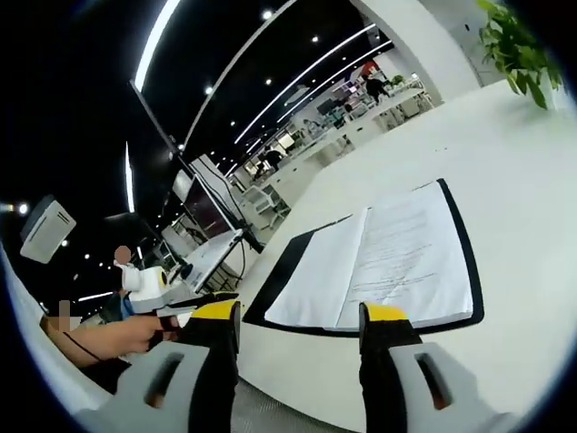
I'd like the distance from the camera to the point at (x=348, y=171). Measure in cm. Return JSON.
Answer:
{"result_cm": 82.0}
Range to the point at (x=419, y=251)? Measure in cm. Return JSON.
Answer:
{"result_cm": 22.9}
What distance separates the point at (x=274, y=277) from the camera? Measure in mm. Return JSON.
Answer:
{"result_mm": 503}
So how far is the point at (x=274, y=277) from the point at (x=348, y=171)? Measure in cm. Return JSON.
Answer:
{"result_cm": 57.6}
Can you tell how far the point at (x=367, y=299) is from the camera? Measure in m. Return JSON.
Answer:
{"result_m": 0.237}
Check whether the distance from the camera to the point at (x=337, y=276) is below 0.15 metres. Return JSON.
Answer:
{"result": false}
